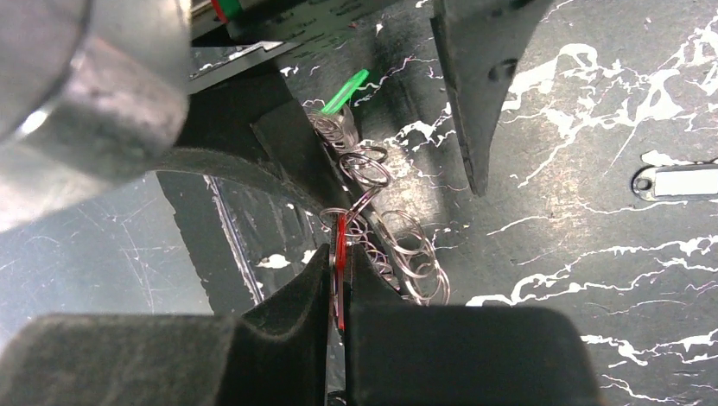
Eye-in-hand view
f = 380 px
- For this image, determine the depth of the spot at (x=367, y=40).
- about 253 mm
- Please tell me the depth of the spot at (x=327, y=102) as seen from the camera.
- about 271 mm
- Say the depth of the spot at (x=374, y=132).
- about 267 mm
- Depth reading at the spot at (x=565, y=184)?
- about 239 mm
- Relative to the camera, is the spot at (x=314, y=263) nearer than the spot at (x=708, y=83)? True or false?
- true
